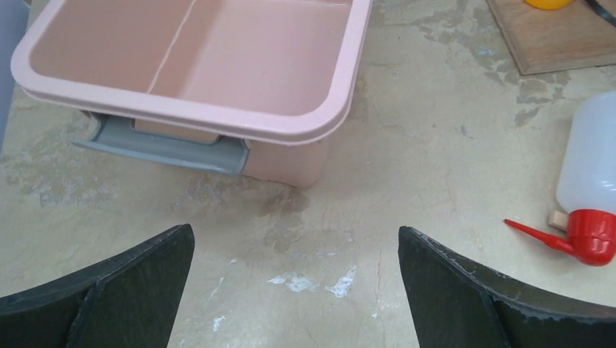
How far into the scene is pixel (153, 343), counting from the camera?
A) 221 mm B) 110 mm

B) 110 mm

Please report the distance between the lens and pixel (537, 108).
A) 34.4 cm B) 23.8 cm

A) 34.4 cm

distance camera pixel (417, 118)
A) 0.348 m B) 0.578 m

A) 0.348 m

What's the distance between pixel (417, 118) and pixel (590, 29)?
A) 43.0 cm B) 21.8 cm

B) 21.8 cm

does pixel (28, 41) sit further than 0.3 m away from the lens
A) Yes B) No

B) No

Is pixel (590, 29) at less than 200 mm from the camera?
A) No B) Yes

A) No

